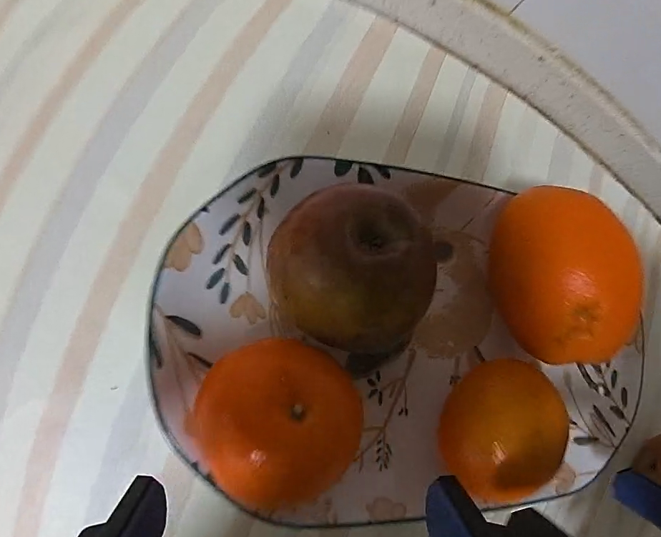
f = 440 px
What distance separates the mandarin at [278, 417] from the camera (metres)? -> Approx. 0.13 metres
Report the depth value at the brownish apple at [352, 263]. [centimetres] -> Approx. 14 centimetres
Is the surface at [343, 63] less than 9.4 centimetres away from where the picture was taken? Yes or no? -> No
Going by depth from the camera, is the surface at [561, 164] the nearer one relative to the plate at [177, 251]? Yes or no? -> No
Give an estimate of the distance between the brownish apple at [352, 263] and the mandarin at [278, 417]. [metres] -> Approx. 0.06 metres
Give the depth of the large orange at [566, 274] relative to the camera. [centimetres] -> Approx. 16 centimetres
